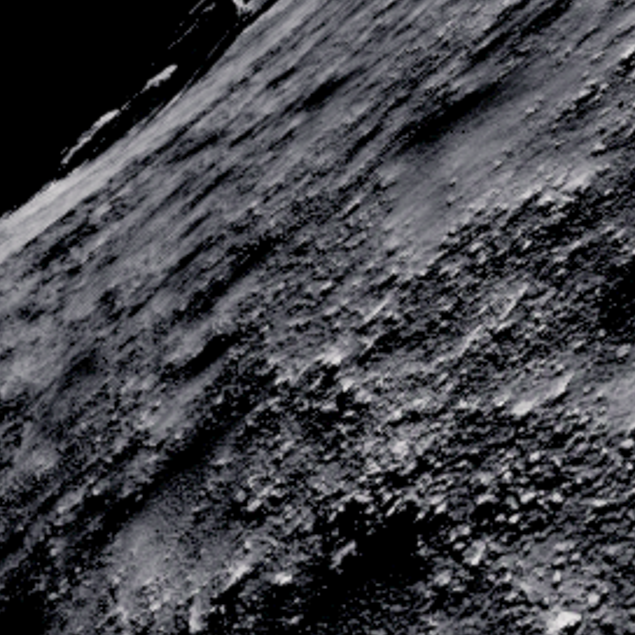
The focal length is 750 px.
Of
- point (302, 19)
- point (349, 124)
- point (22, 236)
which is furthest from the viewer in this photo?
point (22, 236)

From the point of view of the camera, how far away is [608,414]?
2.04 metres

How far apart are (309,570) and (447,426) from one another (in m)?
0.73

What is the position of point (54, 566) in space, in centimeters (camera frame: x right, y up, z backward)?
(-155, -152, -545)

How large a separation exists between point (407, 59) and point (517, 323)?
4.67 meters

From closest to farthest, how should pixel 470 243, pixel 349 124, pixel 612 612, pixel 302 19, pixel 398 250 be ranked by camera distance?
pixel 612 612, pixel 470 243, pixel 398 250, pixel 349 124, pixel 302 19

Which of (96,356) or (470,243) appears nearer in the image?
(470,243)

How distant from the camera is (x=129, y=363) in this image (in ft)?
24.5

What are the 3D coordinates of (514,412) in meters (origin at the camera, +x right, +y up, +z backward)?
(0.65, -0.31, -2.41)

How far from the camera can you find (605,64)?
3.37 meters

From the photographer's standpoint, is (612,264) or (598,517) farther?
(612,264)

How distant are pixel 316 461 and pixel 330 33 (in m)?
10.3

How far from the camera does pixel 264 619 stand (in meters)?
2.94

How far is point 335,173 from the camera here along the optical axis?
6.11 m

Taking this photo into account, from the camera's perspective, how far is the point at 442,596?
7.25 feet

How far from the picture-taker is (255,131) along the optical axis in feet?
34.6

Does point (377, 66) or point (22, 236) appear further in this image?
point (22, 236)

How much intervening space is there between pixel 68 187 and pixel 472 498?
38917 millimetres

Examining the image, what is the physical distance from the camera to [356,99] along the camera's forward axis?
7268 millimetres

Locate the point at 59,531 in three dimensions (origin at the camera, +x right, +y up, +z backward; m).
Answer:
(-1.66, -1.42, -5.89)

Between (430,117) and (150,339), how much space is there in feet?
11.7

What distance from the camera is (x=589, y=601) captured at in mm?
1766

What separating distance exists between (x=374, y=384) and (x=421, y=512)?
0.90 meters
